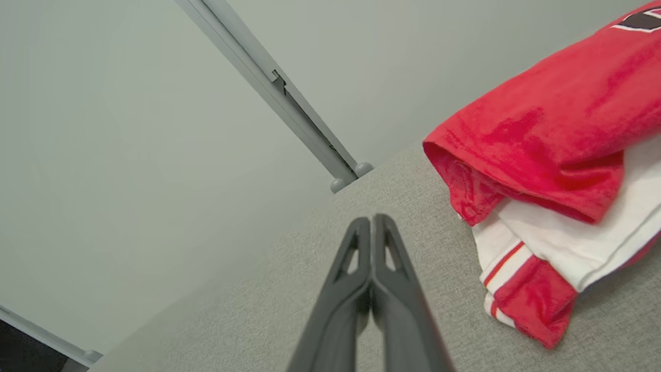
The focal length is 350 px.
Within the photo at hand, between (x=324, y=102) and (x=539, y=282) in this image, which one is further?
(x=324, y=102)

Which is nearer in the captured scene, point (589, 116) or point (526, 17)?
point (589, 116)

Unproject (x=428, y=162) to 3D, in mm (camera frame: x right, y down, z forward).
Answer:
(101, -25, 360)

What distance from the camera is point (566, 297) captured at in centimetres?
15.8

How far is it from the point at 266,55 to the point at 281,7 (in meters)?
0.089

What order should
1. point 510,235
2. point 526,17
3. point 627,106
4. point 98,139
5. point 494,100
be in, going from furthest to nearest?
point 98,139 → point 526,17 → point 494,100 → point 510,235 → point 627,106

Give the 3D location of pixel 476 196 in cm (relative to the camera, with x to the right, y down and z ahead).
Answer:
(9.4, 0.6, 22.0)

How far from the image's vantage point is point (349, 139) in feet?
2.532

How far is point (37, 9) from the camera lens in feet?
2.189

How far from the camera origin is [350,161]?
0.797 meters

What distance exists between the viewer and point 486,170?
19.9cm

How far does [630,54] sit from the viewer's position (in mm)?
177

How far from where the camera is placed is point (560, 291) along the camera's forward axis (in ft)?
0.527

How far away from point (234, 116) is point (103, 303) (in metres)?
0.685

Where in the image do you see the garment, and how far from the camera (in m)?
(594,144), 0.157 m

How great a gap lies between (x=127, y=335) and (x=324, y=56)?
3.239 ft

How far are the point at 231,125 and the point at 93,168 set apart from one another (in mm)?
327

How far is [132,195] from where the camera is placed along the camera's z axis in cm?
84.9

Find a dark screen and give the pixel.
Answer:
[2, 367]
